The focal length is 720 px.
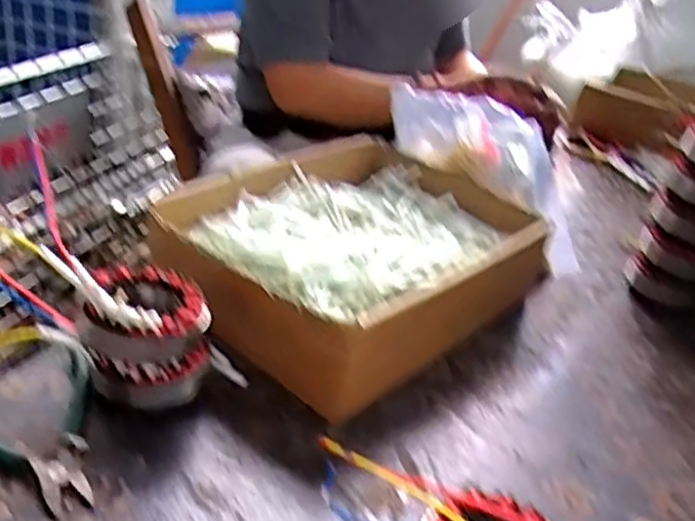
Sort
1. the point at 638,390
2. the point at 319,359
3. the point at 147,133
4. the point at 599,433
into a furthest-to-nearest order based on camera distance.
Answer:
the point at 147,133 → the point at 638,390 → the point at 599,433 → the point at 319,359

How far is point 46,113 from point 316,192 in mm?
614

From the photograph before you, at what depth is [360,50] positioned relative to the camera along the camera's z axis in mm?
1047

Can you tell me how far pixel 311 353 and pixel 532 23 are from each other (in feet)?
4.17

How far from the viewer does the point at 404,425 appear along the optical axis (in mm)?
555

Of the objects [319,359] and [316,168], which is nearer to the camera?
[319,359]

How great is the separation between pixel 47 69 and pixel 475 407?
83.7cm

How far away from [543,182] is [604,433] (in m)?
0.28

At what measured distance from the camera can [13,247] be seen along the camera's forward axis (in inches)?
43.35

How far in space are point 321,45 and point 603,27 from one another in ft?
2.21

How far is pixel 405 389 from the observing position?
584 mm

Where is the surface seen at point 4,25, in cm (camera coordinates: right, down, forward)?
(-69.8, -47.9, 147.1)

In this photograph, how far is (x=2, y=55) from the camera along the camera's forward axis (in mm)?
1573

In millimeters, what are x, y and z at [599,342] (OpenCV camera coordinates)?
(241, 78, 693)

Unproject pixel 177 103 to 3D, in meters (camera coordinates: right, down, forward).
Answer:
(-0.287, -0.266, 1.222)

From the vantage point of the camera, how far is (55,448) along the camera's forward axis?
0.48m

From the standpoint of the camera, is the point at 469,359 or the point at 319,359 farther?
the point at 469,359

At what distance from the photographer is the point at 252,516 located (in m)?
0.46

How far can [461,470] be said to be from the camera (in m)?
0.53

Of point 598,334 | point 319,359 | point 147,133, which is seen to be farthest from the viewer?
point 147,133

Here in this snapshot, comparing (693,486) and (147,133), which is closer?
(693,486)

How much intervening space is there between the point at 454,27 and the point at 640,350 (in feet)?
2.21

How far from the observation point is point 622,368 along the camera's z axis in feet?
2.17
